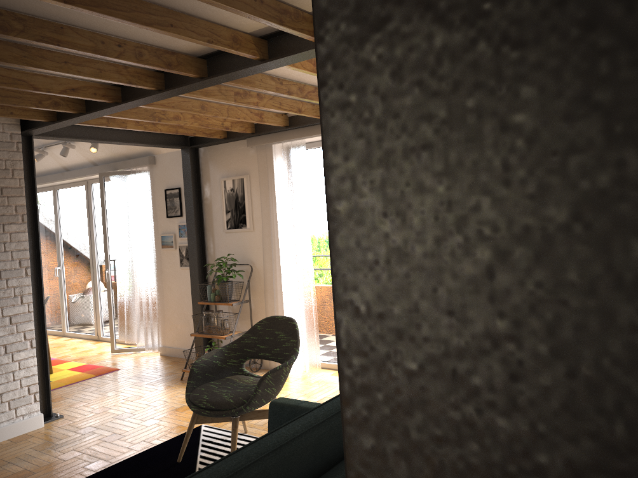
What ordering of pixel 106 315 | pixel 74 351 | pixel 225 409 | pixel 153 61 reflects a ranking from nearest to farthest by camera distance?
pixel 153 61
pixel 225 409
pixel 74 351
pixel 106 315

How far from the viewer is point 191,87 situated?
3.39 meters

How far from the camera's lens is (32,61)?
2.84 m

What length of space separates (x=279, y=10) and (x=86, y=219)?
6334 millimetres

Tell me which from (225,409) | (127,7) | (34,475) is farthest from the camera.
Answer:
(34,475)

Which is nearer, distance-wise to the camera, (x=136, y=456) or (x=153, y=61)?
(x=153, y=61)

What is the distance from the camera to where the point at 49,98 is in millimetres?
3823

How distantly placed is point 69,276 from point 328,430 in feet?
23.7

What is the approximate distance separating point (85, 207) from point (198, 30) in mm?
6020

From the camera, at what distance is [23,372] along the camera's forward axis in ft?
14.6

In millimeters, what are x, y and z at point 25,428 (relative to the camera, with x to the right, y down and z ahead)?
(-2274, 1467, 4421)

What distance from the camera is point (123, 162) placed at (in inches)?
268

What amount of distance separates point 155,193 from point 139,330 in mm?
1667

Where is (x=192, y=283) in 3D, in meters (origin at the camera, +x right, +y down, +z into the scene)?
(-1.37, 0.48, 6.11)

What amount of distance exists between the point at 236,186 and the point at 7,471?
10.4ft

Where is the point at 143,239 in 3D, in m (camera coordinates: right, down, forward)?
(-2.10, 0.00, 6.77)

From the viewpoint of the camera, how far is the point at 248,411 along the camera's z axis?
3410mm

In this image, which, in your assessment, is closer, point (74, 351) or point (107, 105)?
point (107, 105)

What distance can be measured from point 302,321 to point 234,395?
74.8 inches

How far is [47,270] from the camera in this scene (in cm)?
864

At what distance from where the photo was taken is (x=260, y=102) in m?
4.25

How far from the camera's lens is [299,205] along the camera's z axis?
5.34 metres

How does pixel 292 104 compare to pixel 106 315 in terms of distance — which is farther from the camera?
pixel 106 315
